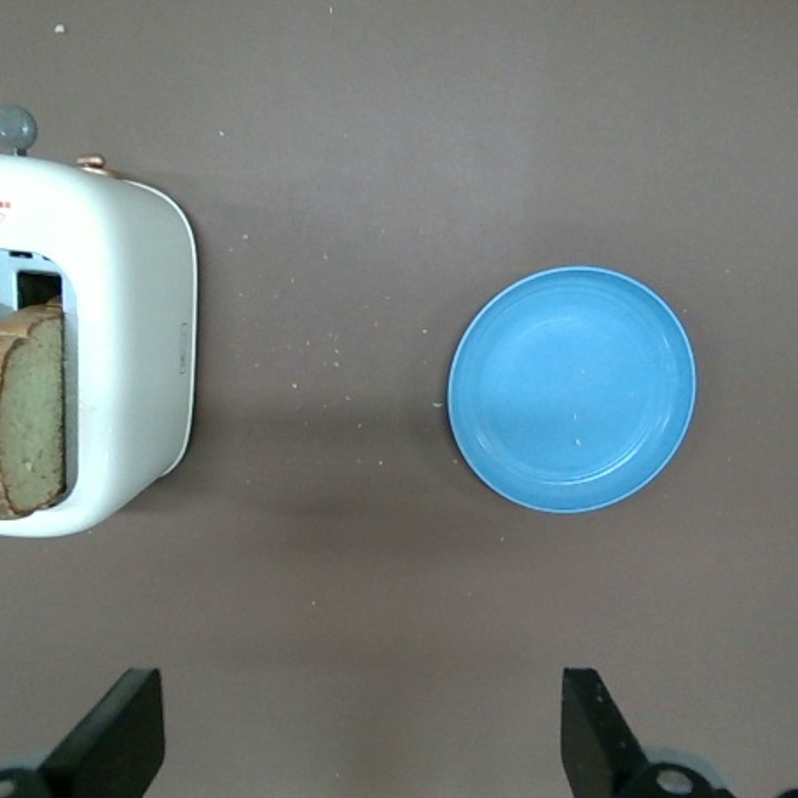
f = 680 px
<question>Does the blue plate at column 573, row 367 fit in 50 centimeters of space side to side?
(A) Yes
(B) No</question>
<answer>A</answer>
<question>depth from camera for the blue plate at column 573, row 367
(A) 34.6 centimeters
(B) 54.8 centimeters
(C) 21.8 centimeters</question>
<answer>B</answer>
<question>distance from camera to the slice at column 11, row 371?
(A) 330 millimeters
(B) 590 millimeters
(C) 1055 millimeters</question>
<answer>A</answer>
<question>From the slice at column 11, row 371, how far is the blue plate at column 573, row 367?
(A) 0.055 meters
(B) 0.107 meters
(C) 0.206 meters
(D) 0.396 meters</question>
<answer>D</answer>
